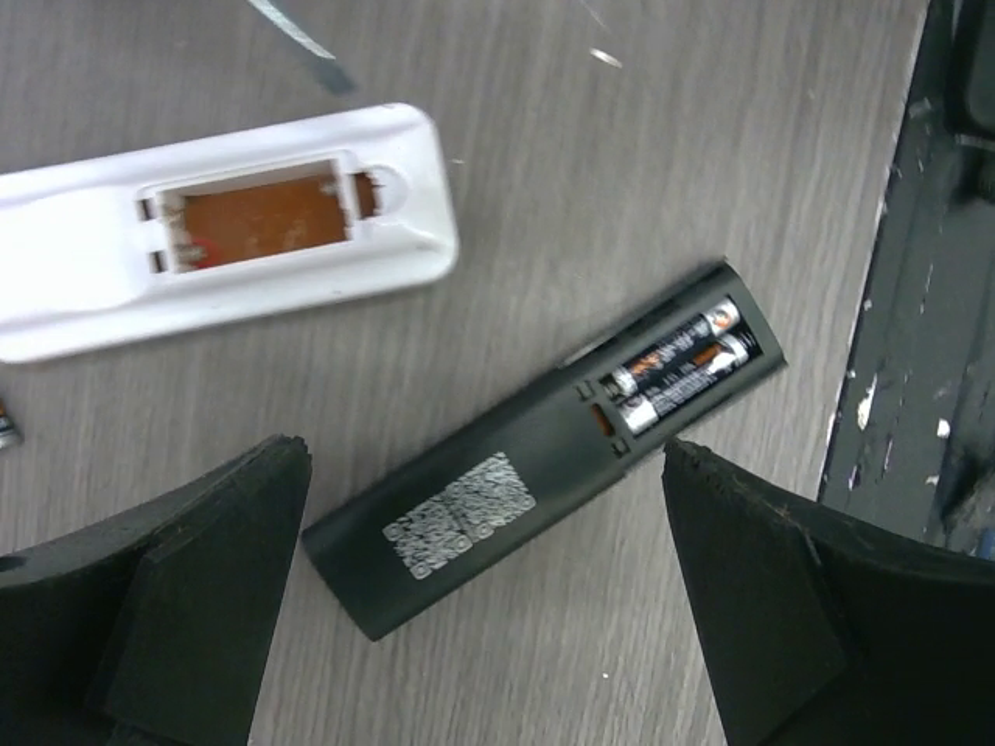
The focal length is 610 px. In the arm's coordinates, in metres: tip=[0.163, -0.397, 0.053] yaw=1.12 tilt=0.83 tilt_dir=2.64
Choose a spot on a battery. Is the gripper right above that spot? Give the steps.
Battery: at (709, 325)
Spot straight below the gripper: (481, 436)
Offset right in the picture ≈ 0.067 m
Offset up in the picture ≈ 0.031 m
Picture right, in the arm's axes = (cos(yaw), sin(yaw)) = (cos(1.12), sin(1.12)) = (0.436, 0.900)
Picture up, in the arm's axes = (-sin(yaw), cos(yaw)) = (-0.900, 0.436)
Move = offset right * picture right + offset up * picture up = 0.067 * (0.436, 0.900) + 0.031 * (-0.900, 0.436) = (0.001, 0.074) m
New position = tip + move = (0.163, -0.397) + (0.001, 0.074) = (0.164, -0.323) m
Distance to move = sqrt(0.001^2 + 0.074^2) = 0.074 m
Lined up (within 0.02 m)? 0.074 >= 0.02, so no
